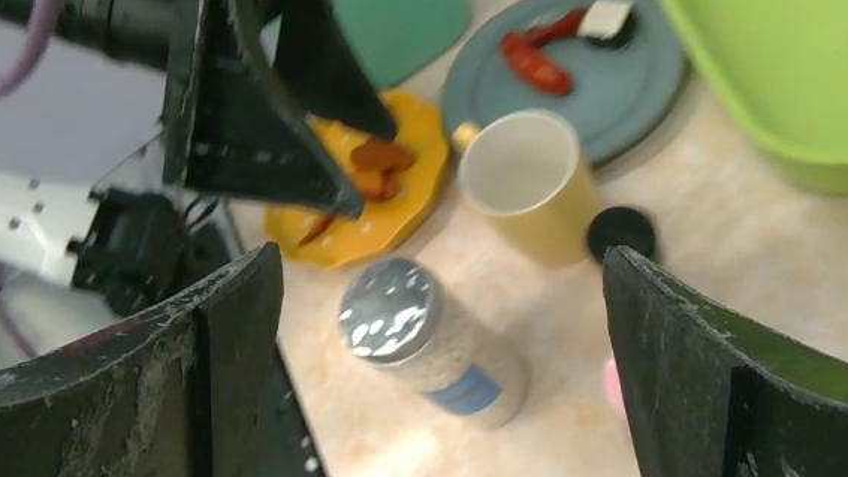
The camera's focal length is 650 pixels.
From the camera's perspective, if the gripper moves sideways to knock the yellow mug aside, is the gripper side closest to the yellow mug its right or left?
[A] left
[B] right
B
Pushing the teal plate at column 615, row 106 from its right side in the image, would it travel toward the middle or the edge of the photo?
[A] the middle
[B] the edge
A
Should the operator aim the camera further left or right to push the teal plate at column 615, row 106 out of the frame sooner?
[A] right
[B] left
B
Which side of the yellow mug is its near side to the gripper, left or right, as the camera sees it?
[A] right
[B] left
B
